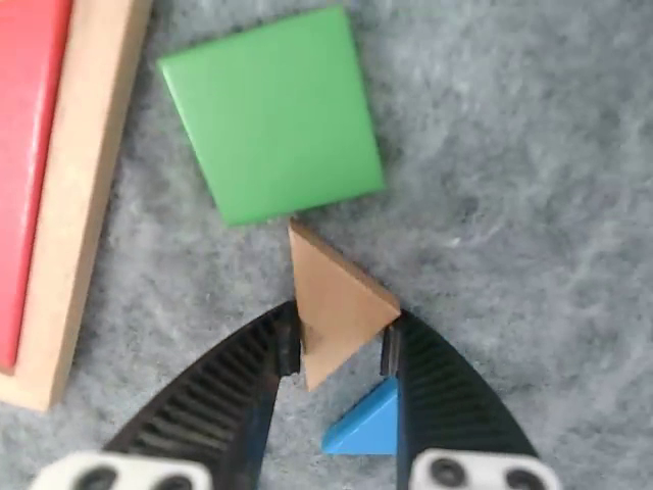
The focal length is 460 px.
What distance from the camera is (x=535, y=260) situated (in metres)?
0.11

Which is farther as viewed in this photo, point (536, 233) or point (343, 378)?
point (343, 378)

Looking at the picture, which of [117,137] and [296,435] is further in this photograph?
[296,435]

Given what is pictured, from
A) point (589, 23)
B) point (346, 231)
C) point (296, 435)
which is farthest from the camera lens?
point (296, 435)

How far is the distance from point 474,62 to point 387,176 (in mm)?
28

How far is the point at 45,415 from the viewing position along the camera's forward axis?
136 mm

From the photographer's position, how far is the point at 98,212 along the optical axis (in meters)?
0.10

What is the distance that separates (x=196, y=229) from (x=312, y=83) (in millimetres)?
44

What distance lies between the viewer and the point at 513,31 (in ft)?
0.29

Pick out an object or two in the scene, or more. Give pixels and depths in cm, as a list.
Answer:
- small blue triangle (367, 423): 12.9 cm
- green square (273, 113): 9.3 cm
- tan triangle (336, 298): 11.2 cm

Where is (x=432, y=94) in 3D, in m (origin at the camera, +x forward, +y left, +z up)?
(0.094, -0.019, 0.031)

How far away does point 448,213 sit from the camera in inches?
4.13

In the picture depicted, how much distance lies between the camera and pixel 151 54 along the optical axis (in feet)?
0.31

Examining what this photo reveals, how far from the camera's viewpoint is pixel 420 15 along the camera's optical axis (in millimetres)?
88

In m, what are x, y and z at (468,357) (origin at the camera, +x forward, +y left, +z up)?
(0.123, -0.035, -0.030)

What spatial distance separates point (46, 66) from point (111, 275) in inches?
1.98

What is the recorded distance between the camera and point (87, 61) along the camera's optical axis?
0.09 m

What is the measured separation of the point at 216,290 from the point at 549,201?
0.268 feet
